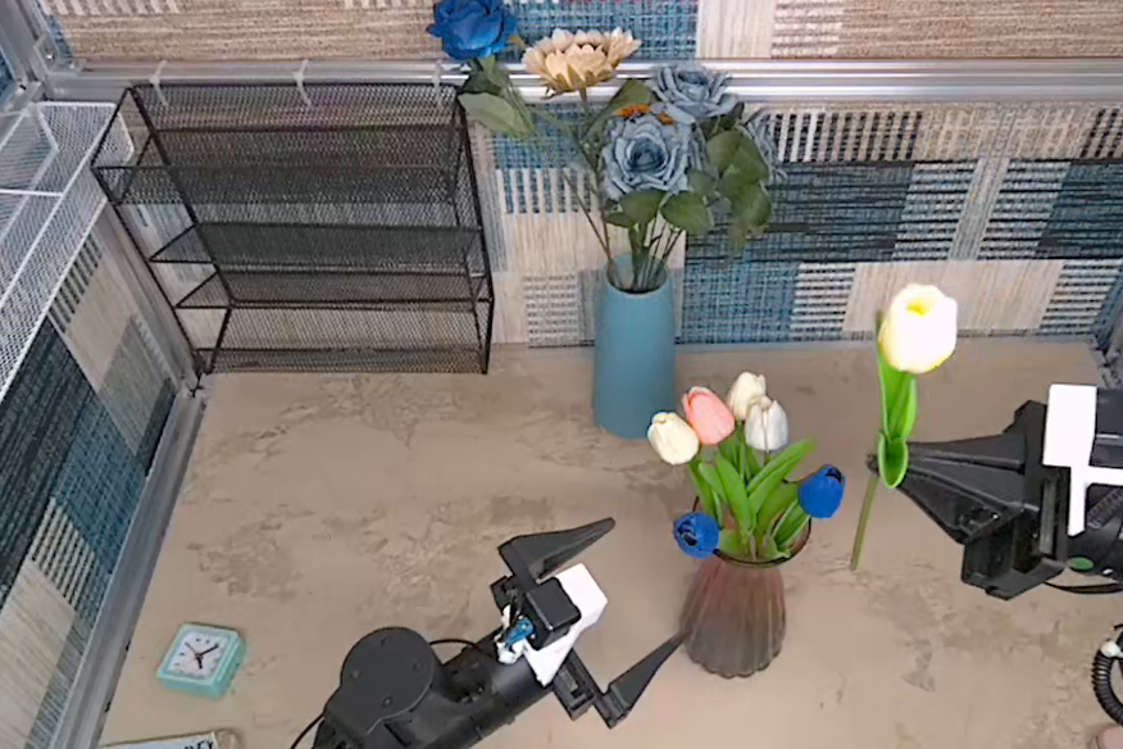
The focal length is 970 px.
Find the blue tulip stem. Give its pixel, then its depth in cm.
(699, 535), 71.5 cm
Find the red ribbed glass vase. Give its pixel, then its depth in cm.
(735, 616), 98.6 cm
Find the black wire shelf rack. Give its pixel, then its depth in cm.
(292, 226), 113.0 cm
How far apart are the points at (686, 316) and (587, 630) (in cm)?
72.5
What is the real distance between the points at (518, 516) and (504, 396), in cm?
18.5
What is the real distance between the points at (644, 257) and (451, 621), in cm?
42.6
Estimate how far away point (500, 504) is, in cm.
108.6
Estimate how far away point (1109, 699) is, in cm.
53.9
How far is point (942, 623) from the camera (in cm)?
99.5
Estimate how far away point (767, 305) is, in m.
1.247
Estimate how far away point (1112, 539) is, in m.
0.535
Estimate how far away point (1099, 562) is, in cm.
54.5
